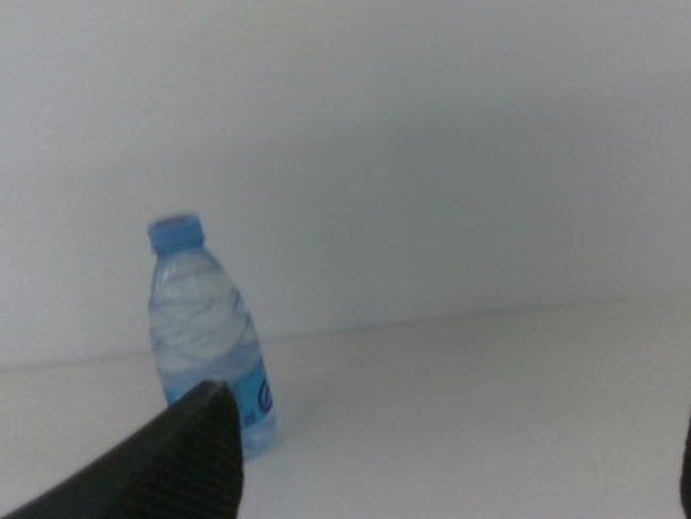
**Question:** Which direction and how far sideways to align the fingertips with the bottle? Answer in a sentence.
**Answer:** The left-right offset of the bottle with respect to the end effector is 14.4 centimeters to the left.

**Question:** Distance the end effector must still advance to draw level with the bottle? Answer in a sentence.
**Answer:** The fingertips would draw level with the bottle after a forward move of 31.2 centimeters.

